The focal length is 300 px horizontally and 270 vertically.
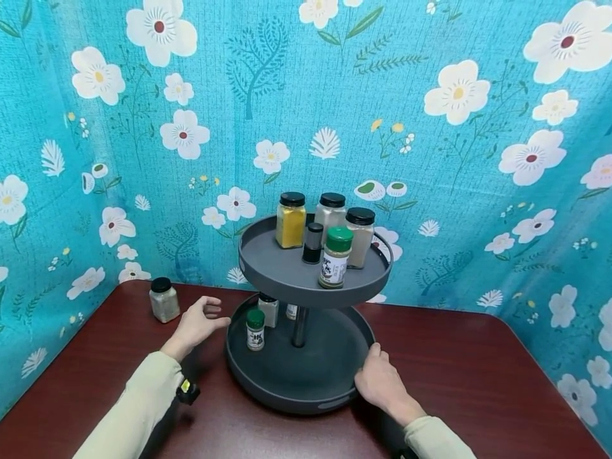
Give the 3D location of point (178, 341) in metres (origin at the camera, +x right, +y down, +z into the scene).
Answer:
(-0.201, 0.197, 0.455)

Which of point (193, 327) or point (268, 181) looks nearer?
point (193, 327)

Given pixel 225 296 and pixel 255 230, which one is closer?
pixel 255 230

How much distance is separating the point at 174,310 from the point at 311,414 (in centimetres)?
37.7

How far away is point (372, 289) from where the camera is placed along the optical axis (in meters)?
0.458

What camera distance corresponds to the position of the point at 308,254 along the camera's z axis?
1.685ft

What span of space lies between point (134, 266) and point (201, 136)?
45.3 centimetres

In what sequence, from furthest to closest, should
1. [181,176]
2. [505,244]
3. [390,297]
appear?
[390,297] > [505,244] > [181,176]

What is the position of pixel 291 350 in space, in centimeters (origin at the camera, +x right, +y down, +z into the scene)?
(-3.3, 29.0, 65.1)

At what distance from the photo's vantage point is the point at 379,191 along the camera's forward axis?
62.9cm

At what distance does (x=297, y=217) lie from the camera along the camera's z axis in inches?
20.32

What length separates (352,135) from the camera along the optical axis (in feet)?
1.865

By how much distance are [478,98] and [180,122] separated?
0.511 m

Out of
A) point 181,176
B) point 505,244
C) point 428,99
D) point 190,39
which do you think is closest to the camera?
point 190,39

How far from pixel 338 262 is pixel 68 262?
483 mm

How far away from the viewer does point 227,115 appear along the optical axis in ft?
1.827

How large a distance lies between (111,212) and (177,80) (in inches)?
14.45

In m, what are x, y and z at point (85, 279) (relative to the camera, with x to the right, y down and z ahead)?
(-0.465, 0.117, 0.585)

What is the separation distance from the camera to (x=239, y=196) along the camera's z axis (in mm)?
643

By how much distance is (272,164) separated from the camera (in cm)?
58.7

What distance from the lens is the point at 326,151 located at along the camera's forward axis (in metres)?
0.584

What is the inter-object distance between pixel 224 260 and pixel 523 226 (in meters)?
0.655

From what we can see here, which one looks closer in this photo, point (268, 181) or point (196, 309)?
point (196, 309)
